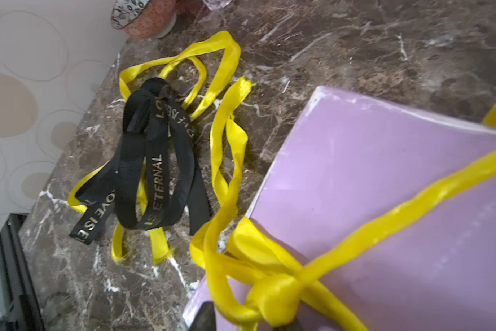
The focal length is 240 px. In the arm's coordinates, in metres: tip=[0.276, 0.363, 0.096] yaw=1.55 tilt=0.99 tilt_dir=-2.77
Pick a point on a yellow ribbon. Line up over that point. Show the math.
Yellow ribbon: at (272, 297)
Spot straight below the gripper: (244, 312)
Gap right in the picture ≈ 0.018 m
Gap up in the picture ≈ 0.005 m
Picture right, in the arm's axes = (cos(yaw), sin(yaw)) = (cos(1.55), sin(1.55)) = (0.021, 1.000)
Picture up, in the arm's axes = (-sin(yaw), cos(yaw)) = (-1.000, 0.021)
Move = gap right * picture right + gap up * picture up = 0.018 * (0.021, 1.000) + 0.005 * (-1.000, 0.021) = (-0.005, 0.018) m
New position = tip + move = (0.276, 0.363) + (-0.005, 0.018) = (0.271, 0.381) m
Length of the move = sqrt((-0.005)^2 + 0.018^2) = 0.019 m
Already lined up (within 0.02 m)? 0.019 < 0.02, so yes
